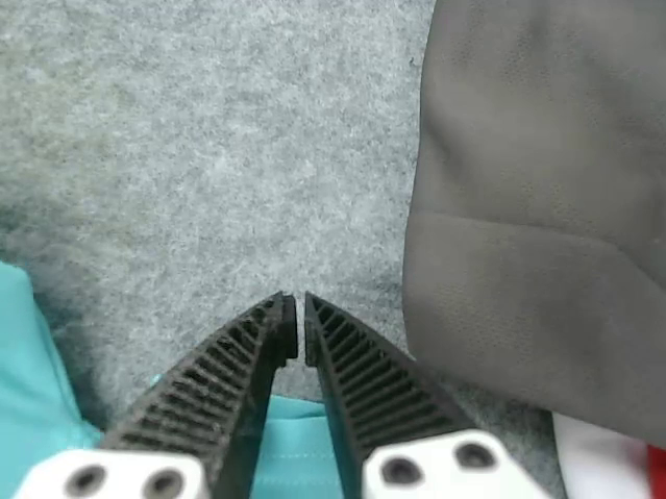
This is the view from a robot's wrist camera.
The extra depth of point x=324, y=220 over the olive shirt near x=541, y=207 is 31 mm.
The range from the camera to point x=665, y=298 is 111 mm.
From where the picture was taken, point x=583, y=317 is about 114 mm away.
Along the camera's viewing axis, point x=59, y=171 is 154 mm out.
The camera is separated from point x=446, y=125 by 149 mm.
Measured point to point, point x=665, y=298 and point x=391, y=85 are 104 mm apart.
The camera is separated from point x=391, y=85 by 165 mm.
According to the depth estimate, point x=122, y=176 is 155 mm from the camera.
